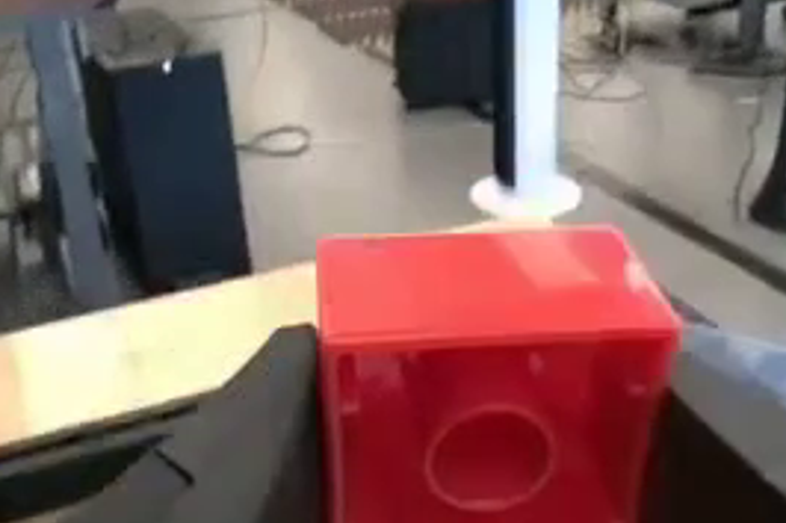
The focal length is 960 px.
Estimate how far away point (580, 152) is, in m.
2.729
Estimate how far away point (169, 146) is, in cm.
195.9
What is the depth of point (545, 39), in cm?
224.6
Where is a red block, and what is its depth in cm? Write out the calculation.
Position in the image: (489, 400)
Edge pixels: (322, 421), (664, 405)
Size in the image = √((664 − 322)² + (421 − 405)²) = 342 px
Actual size ≈ 3.2 cm
Depth = focal length × actual size / size in the image = 960 × 3.2 / 342 = 9.0 cm
